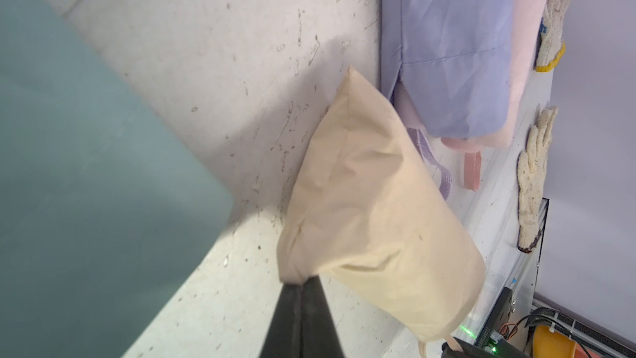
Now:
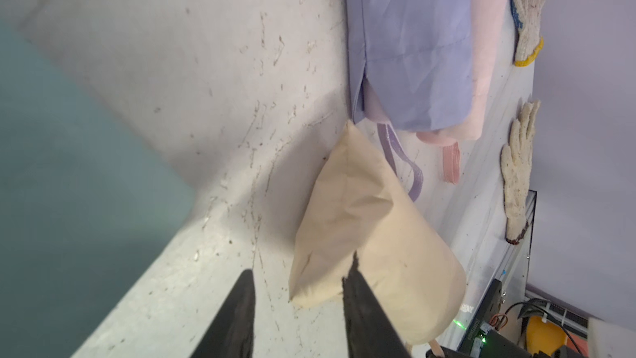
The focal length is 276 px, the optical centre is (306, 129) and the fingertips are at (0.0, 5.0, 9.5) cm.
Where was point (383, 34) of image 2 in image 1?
[422, 35]
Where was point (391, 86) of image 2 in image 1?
[427, 90]
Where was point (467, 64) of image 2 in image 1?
[506, 69]
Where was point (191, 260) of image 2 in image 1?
[221, 265]
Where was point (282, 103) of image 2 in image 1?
[315, 105]
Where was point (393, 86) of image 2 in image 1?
[429, 90]
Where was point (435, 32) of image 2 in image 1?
[479, 35]
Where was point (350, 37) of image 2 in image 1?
[384, 38]
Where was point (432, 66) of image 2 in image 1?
[473, 71]
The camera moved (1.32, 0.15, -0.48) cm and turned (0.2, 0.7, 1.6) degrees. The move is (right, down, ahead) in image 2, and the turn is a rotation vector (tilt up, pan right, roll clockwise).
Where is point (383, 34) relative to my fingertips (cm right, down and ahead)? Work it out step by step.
Match in image 1: (422, 35)
Lens distortion: small
With the camera's turn undone = (422, 35) rotated by (-0.2, -0.7, -1.6) degrees = (415, 33)
Shift in x = 415 - 383 = 32 px
Pixels from centre = 415 - 306 = 109 px
Depth = (focal length * move right - pixels from centre * move ahead) / shift = (276 * 1.32 - 109 * (-0.48)) / 32 = (364.32 - (-52.32)) / 32 = 416.64 / 32 = 13.0 cm
Right of the camera ≈ 3.6 cm
Down from the camera ≈ -4.2 cm
Offset = (right, down, depth) - fingertips = (3.6, -4.2, 13.0) - (0.0, 5.0, 9.5) = (3.6, -9.2, 3.5) cm
Would the fingertips close on that exact spot? no
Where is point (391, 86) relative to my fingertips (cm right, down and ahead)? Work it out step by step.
Match in image 1: (427, 90)
Lens distortion: small
With the camera's turn undone = (427, 90) rotated by (-0.2, -0.7, -1.6) degrees = (422, 88)
Shift in x = 422 - 391 = 31 px
Pixels from centre = 422 - 306 = 116 px
Depth = (focal length * move right - pixels from centre * move ahead) / shift = (276 * 1.32 - 116 * (-0.48)) / 31 = (364.32 - (-55.68)) / 31 = 420 / 31 = 13.5 cm
Right of the camera = (x - centre x) * depth / focal length = (391 - 306) * 13.5 / 276 = 4.2 cm
Down from the camera = (y - centre y) * depth / focal length = (86 - 129) * 13.5 / 276 = -2.1 cm
Offset = (right, down, depth) - fingertips = (4.2, -2.1, 13.5) - (0.0, 5.0, 9.5) = (4.2, -7.1, 4.0) cm
Would the fingertips close on that exact spot? no
